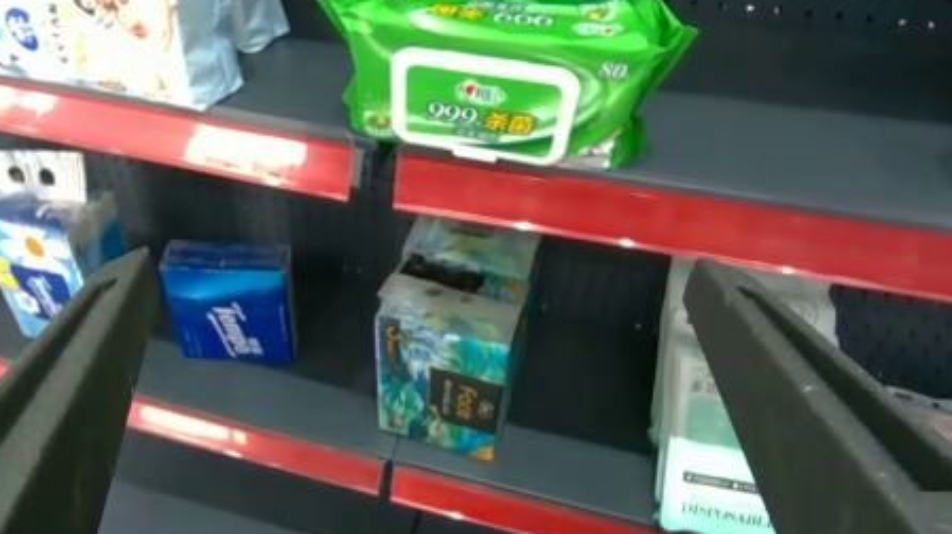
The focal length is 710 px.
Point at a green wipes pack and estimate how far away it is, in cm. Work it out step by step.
Pixel: (509, 75)
Endpoints: (355, 63), (655, 84)
Size in the image = sqrt((655 - 355)**2 + (84 - 63)**2) = 301 px
True size ~ 18.3 cm
Distance from the camera = focal length * true size / size in the image = 710 * 18.3 / 301 = 43.2 cm
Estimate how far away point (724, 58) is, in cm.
59.3
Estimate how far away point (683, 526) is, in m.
0.676
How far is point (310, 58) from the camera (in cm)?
58.7
